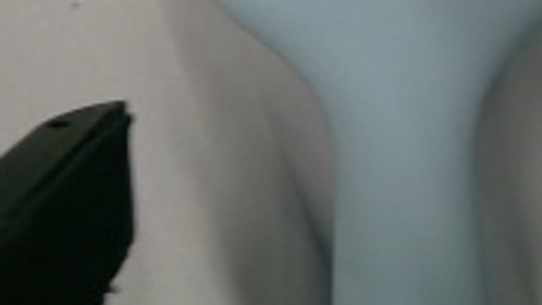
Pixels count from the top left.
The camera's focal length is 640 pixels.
Which is further into the scene, the surface at 45,279 or the surface at 140,211? Answer in JSON. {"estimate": "surface at 140,211"}
So how far away from us is the surface at 22,22 in this picture, in cm? Answer in JSON. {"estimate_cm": 13.5}
Next: the surface at 250,13 or the surface at 519,108, which is closer to the camera? Answer in JSON. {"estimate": "surface at 250,13"}
what depth is the surface at 504,7 at
[cm] Answer in JSON. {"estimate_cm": 8.6}
